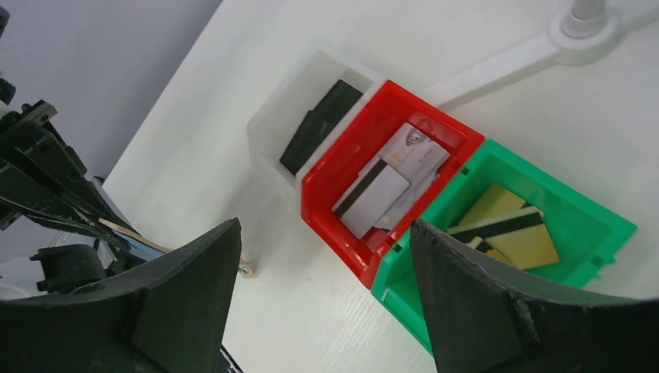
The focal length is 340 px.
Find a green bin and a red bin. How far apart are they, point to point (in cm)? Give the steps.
Green bin: pixel (589, 231), depth: about 25.3 cm
Red bin: pixel (394, 108), depth: about 36.8 cm
Offset in the image plane: about 17.4 cm
Depth offset = 36.8 - 25.3 = 11.5 cm
Distance = sqrt(offset in the image plane^2 + depth offset^2) = sqrt(17.4^2 + 11.5^2) = 20.9 cm
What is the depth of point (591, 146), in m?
0.32
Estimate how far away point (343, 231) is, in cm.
37.3
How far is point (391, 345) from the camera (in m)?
0.35
